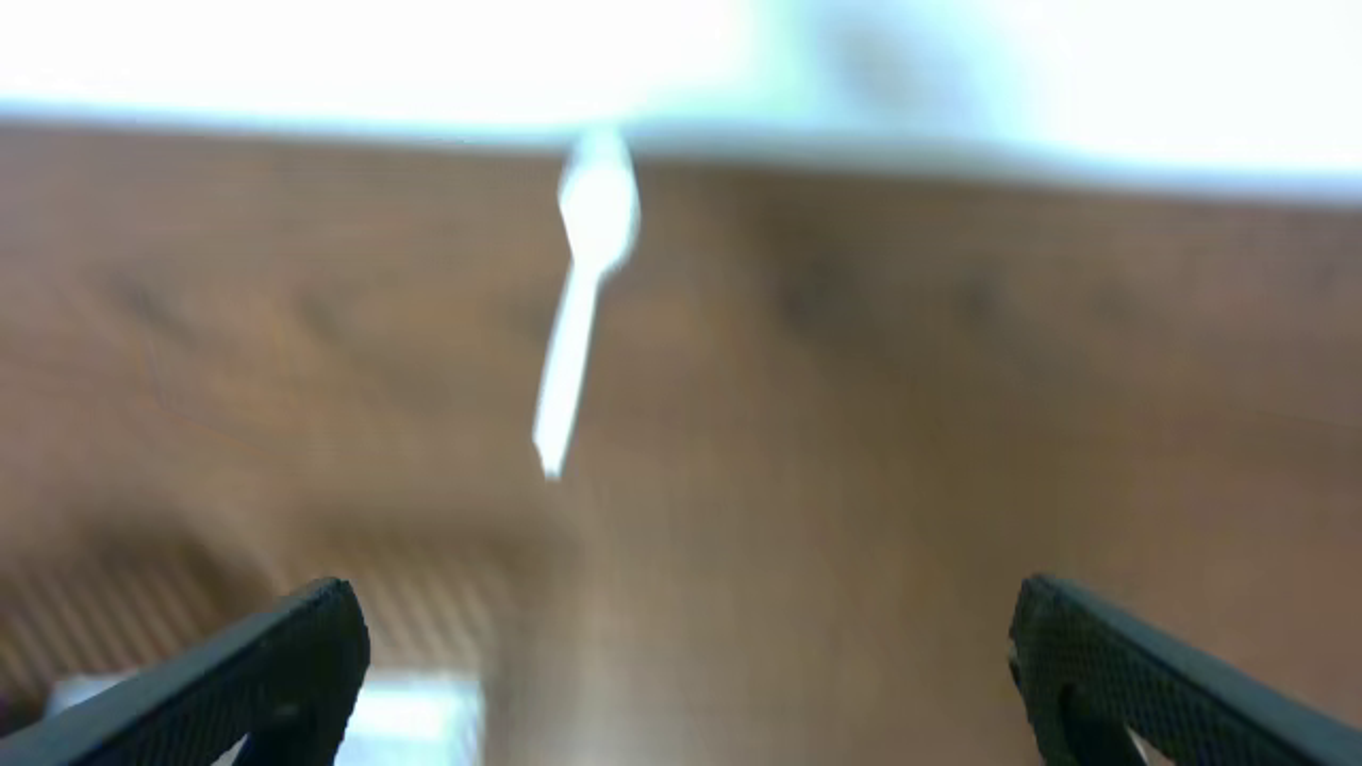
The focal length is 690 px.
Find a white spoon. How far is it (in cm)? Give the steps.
Position in the image: (599, 194)
Opposite edges: (576, 414), (606, 132)
Size in the image = sqrt((606 - 576)^2 + (414 - 132)^2) = 284 px
True size: about 15.5 cm
Distance = focal length * true size / size in the image = 690 * 15.5 / 284 = 37.7 cm
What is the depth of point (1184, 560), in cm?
33.4
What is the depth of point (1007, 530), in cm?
33.6
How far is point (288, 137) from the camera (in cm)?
38.2
